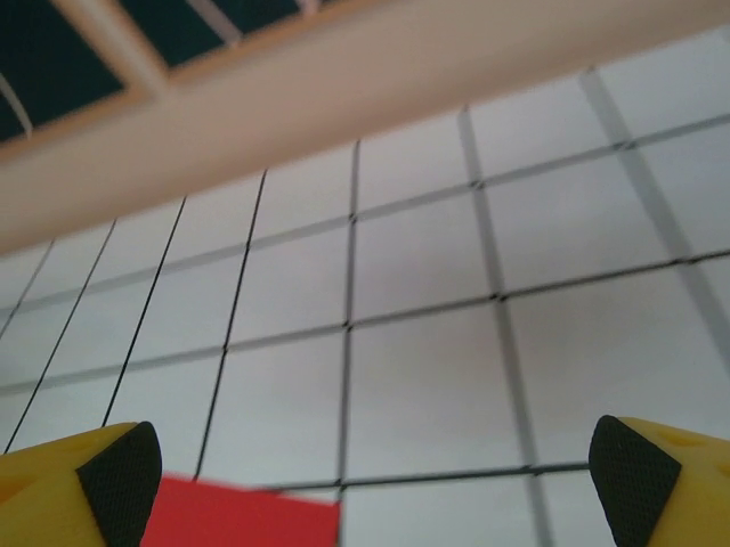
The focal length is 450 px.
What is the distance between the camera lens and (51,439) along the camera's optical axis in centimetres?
35.0

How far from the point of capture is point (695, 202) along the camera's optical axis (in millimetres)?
260

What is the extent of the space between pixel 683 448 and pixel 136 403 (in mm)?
352

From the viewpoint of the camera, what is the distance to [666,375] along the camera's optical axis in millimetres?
215

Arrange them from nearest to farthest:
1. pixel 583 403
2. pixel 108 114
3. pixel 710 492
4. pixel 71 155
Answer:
pixel 710 492 → pixel 583 403 → pixel 108 114 → pixel 71 155

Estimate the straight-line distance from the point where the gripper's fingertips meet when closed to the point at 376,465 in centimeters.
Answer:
16.4

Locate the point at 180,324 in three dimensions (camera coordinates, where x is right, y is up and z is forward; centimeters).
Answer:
(-15.1, -3.8, 37.0)

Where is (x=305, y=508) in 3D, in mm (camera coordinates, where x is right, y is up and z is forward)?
(-32, -125, 244)

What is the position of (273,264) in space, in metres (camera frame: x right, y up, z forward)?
(-0.075, 0.011, 0.368)

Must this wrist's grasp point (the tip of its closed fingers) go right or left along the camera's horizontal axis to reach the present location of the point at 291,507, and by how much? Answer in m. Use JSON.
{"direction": "left", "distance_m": 0.042}

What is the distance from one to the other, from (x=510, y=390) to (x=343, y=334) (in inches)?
4.44

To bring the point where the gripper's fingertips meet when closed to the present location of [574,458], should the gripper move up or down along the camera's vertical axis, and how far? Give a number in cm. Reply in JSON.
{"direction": "down", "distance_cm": 5.0}

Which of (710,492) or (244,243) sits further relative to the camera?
(244,243)

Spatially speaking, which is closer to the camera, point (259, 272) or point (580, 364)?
point (580, 364)

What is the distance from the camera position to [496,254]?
0.955 feet

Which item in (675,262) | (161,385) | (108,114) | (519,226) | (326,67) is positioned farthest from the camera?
(108,114)

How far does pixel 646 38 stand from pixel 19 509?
0.46 m

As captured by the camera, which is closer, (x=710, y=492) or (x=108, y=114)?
(x=710, y=492)

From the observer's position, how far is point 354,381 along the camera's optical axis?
27.8 centimetres

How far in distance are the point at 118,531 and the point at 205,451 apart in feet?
0.74

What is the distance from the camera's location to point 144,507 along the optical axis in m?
0.09

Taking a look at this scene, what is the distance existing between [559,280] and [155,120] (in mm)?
389

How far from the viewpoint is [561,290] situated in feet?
0.86

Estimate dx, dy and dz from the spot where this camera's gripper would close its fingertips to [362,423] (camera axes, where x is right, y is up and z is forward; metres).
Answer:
(-0.004, -0.049, 0.167)

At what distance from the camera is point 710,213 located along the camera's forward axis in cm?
25.3

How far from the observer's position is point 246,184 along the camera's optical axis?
1.483 feet

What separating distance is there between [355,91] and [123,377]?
313 mm
